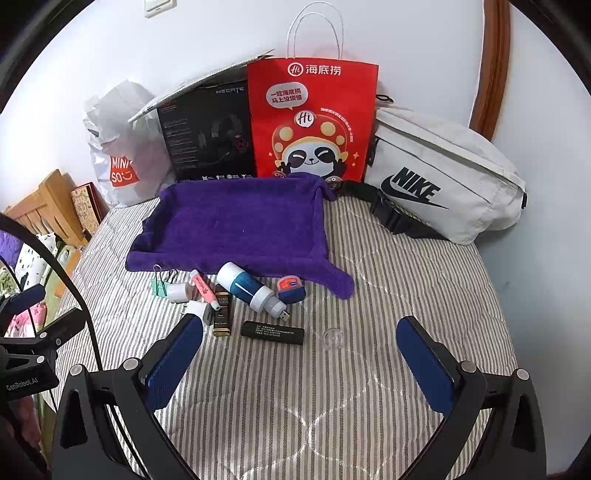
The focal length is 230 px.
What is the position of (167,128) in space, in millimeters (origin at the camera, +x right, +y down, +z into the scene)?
(-290, -267, 378)

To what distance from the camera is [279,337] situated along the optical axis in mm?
265

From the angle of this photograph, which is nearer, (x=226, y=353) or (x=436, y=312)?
(x=226, y=353)

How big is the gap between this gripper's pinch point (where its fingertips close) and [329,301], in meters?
0.185

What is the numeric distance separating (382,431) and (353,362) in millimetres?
100

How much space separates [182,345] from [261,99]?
0.408 m

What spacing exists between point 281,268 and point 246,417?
0.204 m

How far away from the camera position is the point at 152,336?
10.39 inches

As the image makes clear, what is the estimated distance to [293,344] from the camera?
269mm

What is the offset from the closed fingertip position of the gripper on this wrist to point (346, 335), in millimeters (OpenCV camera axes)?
(58, 73, 146)

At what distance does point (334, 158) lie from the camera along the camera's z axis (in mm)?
428

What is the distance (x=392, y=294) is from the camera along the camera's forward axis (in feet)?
1.033

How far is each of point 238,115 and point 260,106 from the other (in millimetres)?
52

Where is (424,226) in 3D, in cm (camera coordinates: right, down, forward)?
(22.8, -4.5, 37.4)

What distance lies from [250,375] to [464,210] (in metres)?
0.420

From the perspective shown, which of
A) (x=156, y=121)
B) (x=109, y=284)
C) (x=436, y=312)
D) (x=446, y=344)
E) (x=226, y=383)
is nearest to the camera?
(x=226, y=383)

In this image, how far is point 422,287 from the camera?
0.319 meters

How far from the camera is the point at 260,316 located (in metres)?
0.295

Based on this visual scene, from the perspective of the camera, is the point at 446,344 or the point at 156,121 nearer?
the point at 446,344

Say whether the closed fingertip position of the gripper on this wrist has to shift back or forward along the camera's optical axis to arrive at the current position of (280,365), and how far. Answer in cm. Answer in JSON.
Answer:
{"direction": "forward", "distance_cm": 12.1}

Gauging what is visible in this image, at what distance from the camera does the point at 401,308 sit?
298 mm

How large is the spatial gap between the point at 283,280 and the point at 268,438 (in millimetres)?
209

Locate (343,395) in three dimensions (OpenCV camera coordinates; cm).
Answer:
(5.0, 16.9, 22.4)

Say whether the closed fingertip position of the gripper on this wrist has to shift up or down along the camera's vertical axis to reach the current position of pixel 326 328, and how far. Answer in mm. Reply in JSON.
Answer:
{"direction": "down", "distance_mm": 65}

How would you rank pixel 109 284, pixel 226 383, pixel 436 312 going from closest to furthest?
pixel 226 383, pixel 436 312, pixel 109 284

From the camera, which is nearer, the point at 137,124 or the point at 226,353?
the point at 226,353

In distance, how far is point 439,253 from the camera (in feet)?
1.195
